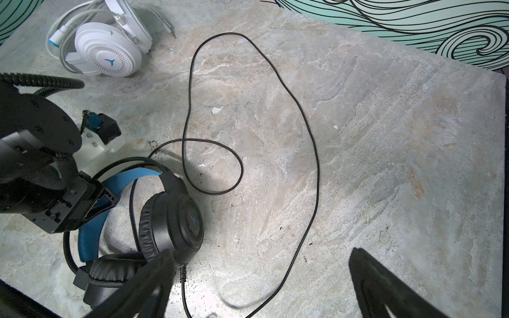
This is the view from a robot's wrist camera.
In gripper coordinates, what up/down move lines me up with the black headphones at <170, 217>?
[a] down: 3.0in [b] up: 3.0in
a
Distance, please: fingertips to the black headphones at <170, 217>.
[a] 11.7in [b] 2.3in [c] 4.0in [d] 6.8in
d
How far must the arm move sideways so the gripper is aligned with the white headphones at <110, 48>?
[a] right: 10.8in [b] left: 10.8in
b
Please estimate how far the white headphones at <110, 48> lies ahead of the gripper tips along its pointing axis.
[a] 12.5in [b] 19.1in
a
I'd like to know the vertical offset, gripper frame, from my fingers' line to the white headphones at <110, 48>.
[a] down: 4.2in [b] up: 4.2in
b
